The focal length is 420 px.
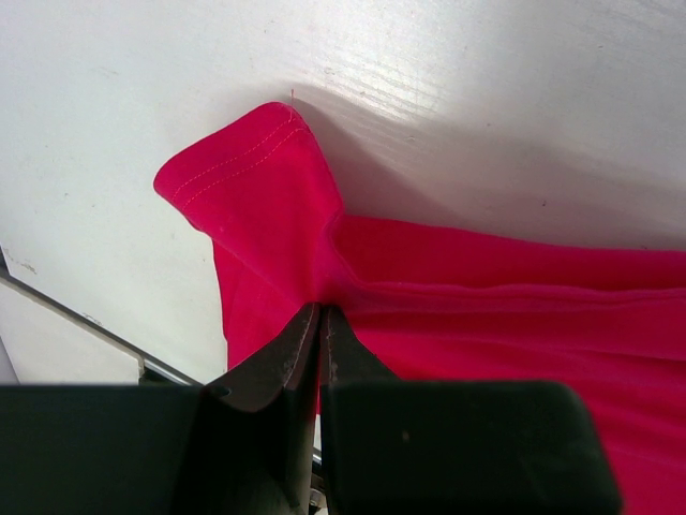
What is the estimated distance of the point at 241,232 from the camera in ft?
0.631

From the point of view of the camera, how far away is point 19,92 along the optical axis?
0.815ft

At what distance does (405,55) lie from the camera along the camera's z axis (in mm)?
160

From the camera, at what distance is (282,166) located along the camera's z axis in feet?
0.605

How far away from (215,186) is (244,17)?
0.072 meters

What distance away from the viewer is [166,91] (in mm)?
209

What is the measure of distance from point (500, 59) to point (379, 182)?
0.069 m

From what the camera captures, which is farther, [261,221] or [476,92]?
[261,221]

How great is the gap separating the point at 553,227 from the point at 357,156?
0.089 metres

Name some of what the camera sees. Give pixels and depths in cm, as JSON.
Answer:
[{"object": "cloth", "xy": [450, 300], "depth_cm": 16.5}]

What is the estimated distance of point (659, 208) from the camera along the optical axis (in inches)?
6.09

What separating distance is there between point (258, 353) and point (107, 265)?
265mm

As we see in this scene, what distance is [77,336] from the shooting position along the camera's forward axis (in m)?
0.383

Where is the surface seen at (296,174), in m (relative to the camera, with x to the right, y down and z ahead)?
(-0.018, -0.039, 0.183)

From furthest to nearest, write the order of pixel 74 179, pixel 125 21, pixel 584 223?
pixel 74 179, pixel 125 21, pixel 584 223

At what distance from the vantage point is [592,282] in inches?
6.21

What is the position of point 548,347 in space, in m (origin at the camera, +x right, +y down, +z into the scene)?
(0.087, 0.034, 0.172)

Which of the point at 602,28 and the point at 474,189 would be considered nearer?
the point at 602,28
